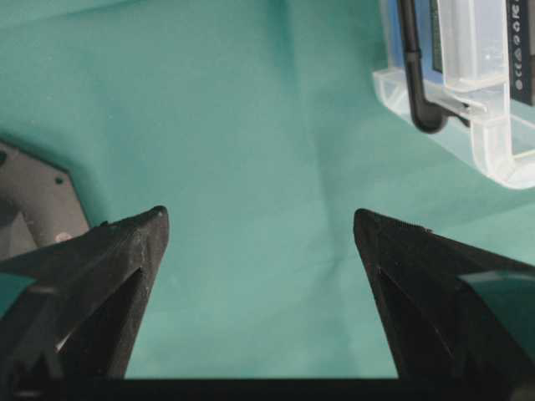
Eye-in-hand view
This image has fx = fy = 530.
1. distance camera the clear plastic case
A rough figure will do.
I'd estimate 26 cm.
